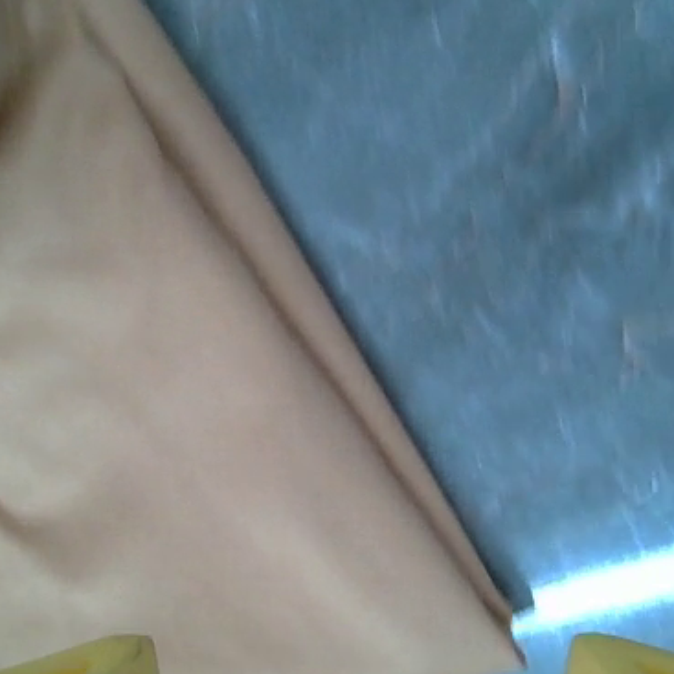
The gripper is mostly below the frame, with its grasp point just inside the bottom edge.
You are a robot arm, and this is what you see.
(1) How far must you still advance to be level with the tan cloth @ (76, 408) (centimetres)?
Solution: 9.6 cm
(2) how far is the tan cloth @ (76, 408) off the gripper centerline, left or right (centimetres)?
Solution: 7.3 cm left
